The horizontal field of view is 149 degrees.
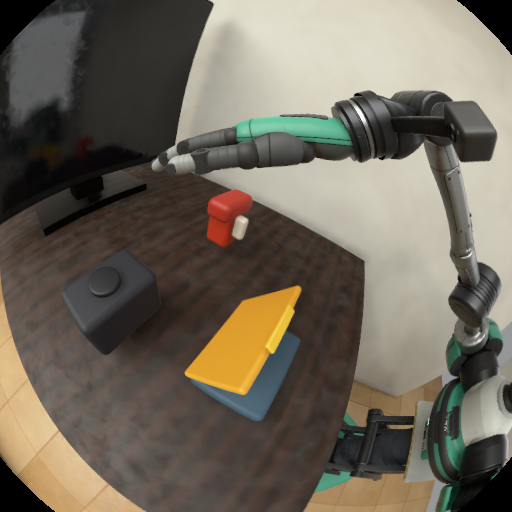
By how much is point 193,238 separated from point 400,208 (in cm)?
73.3

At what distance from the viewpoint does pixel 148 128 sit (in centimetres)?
56.0

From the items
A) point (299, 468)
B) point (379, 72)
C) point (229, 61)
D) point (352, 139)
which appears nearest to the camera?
point (352, 139)

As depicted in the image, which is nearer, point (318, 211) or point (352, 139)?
point (352, 139)

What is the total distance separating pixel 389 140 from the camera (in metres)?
0.11

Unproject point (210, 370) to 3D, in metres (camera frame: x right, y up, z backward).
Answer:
(-0.057, -0.142, -0.211)

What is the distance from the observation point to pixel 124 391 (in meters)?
0.21

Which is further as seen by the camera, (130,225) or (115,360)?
(130,225)

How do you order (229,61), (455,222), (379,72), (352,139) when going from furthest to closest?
(229,61)
(379,72)
(455,222)
(352,139)

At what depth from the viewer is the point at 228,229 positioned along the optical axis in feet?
1.38

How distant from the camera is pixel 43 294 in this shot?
24.8cm

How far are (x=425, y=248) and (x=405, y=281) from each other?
18.0cm

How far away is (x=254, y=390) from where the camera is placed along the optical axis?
0.824ft

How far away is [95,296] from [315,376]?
15.85 inches

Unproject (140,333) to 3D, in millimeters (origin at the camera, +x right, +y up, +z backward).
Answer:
(-213, -143, -299)

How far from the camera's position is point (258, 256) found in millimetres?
560

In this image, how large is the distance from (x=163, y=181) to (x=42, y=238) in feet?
1.85

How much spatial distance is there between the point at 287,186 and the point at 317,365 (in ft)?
2.16

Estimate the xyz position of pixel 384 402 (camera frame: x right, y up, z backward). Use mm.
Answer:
(1036, -1182, -1024)

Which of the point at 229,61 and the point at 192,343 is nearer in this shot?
the point at 192,343

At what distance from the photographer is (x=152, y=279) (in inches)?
9.80

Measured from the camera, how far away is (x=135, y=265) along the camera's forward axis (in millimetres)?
250

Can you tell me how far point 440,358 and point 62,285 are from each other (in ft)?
5.83
